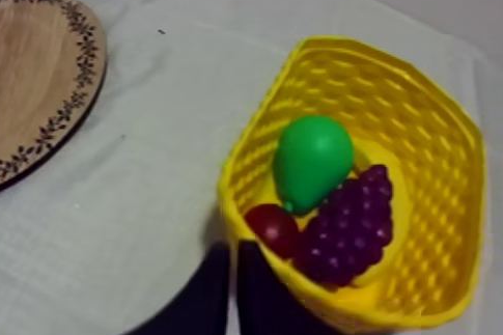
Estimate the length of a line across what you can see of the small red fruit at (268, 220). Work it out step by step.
Actual span ≈ 4.0 cm
Edges: (255, 207), (293, 245)
Apparent span = sqrt((293 - 255)^2 + (245 - 207)^2) = 54 px
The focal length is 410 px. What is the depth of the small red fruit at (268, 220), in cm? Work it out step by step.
Distance = focal length * actual span / apparent span = 410 * 4.0 / 54 = 30.4 cm
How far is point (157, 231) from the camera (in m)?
0.303
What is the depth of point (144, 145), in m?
0.342
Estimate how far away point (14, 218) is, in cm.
28.1
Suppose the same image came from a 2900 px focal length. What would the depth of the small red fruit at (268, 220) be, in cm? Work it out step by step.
Distance = focal length * actual span / apparent span = 2900 * 4.0 / 54 = 214.8 cm
